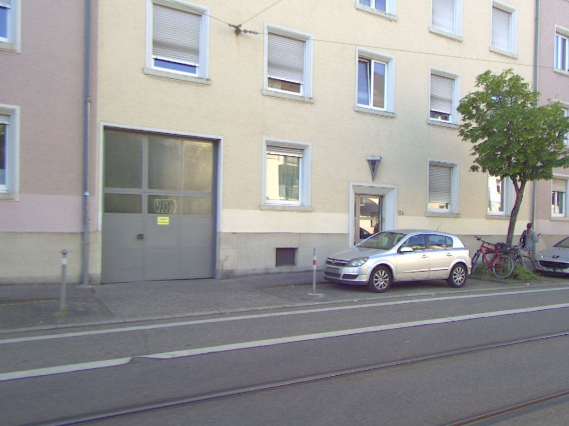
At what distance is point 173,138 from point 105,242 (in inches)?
123

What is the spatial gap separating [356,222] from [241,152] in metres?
4.73

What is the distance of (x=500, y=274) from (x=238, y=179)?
8246mm

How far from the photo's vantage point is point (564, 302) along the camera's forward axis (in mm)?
9029

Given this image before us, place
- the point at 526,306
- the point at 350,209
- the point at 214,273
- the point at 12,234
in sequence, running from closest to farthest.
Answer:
the point at 526,306 → the point at 12,234 → the point at 214,273 → the point at 350,209

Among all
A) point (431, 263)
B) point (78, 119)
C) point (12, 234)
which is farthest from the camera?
point (431, 263)

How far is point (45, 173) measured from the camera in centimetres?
1032

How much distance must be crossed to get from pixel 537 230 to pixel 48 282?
18.8m

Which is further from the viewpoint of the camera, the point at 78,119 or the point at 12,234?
the point at 78,119

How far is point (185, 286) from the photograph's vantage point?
34.7ft

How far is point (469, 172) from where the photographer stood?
17.5m

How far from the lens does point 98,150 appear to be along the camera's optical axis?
35.8 ft

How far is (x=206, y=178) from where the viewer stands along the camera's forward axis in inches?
531

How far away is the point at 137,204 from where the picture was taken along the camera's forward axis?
11.6 meters

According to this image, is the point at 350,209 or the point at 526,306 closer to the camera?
the point at 526,306

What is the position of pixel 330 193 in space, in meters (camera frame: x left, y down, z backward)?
(-1.46, -0.58, -14.24)

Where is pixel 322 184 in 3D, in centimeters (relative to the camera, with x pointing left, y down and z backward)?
(-116, -85, -1411)

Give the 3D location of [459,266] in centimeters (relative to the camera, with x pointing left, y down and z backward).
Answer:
(-465, 138, -1201)

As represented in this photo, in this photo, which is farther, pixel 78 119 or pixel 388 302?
pixel 78 119

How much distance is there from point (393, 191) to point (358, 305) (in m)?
7.67

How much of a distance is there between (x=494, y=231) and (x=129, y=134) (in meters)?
14.2

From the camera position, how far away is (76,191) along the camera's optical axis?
10636 millimetres

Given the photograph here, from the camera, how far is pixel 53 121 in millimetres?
10426
